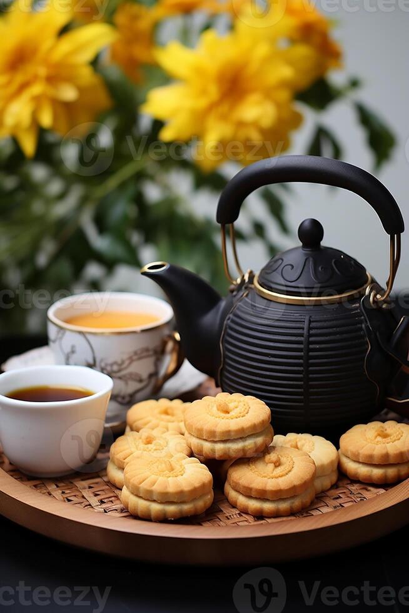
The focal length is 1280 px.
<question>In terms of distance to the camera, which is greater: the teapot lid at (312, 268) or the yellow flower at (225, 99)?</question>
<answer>the yellow flower</answer>
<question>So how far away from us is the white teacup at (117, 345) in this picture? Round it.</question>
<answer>approximately 34 inches</answer>
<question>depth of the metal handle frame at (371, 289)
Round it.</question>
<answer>approximately 32 inches</answer>
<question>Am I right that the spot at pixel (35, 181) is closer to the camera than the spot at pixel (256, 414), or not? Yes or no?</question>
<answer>no</answer>
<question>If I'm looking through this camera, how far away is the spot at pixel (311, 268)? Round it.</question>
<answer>approximately 31 inches</answer>
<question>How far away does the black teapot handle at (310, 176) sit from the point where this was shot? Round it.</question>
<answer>approximately 31 inches</answer>
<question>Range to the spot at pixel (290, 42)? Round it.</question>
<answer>approximately 36 inches</answer>
